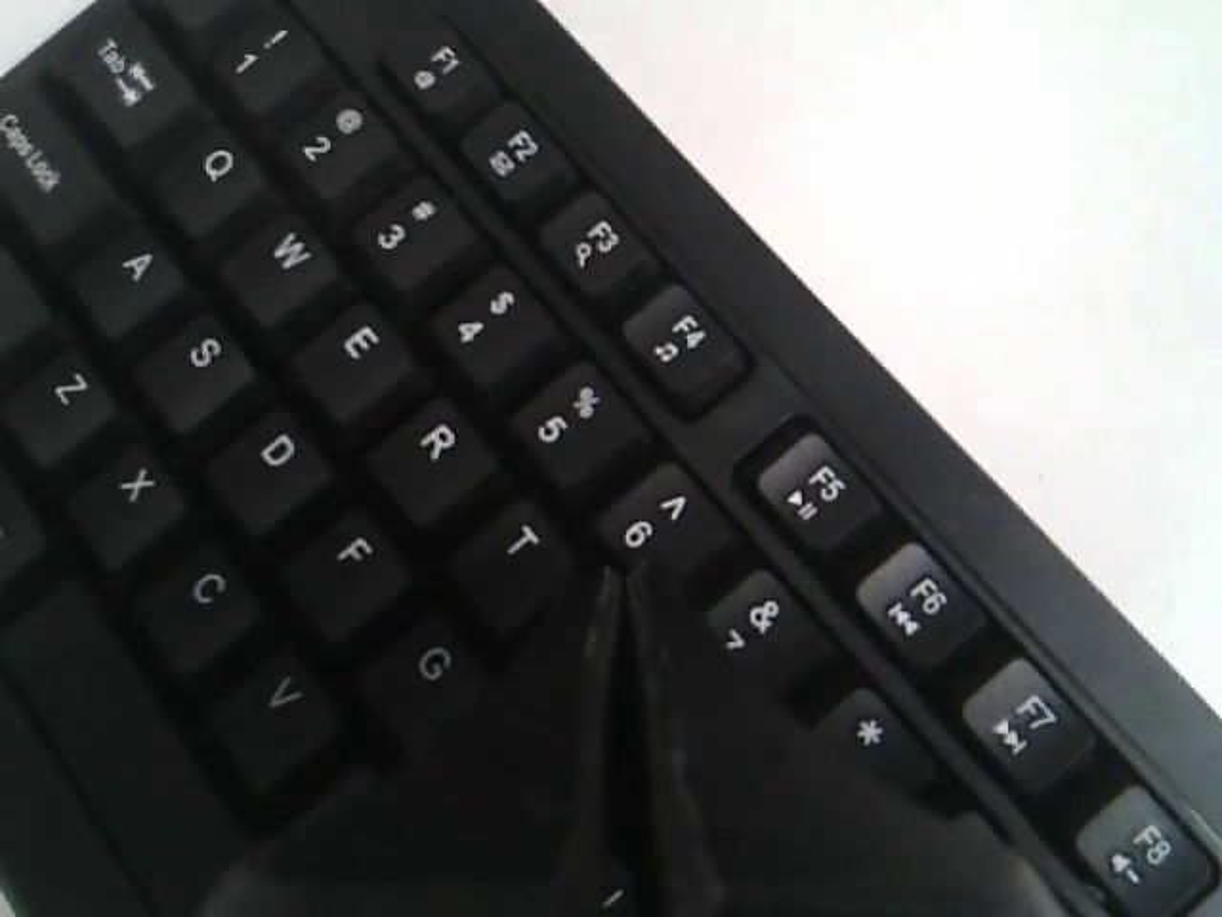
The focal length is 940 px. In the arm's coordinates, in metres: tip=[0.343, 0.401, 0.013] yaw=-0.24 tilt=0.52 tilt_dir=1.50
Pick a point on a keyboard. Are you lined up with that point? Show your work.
Keyboard: at (388, 339)
Going straight down, the gripper lands at: (624, 679)
Offset right in the picture ≈ -0.035 m
Offset up in the picture ≈ 0.048 m
Picture right, in the arm's axes = (cos(yaw), sin(yaw)) = (cos(-0.24), sin(-0.24)) = (0.971, -0.238)
Picture up, in the arm's axes = (-sin(yaw), cos(yaw)) = (0.238, 0.971)
Move = offset right * picture right + offset up * picture up = -0.035 * (0.971, -0.238) + 0.048 * (0.238, 0.971) = (-0.023, 0.055) m
New position = tip + move = (0.343, 0.401) + (-0.023, 0.055) = (0.320, 0.456) m
Length of the move = sqrt((-0.023)^2 + 0.055^2) = 0.060 m
Lined up (within 0.02 m)? 0.060 >= 0.02, so no
